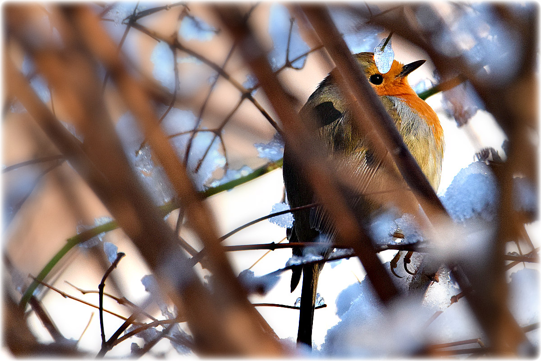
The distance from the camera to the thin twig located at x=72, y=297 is 22.6 centimeters.
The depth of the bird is 27.5 centimeters.
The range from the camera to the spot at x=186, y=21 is 24.7 centimeters.
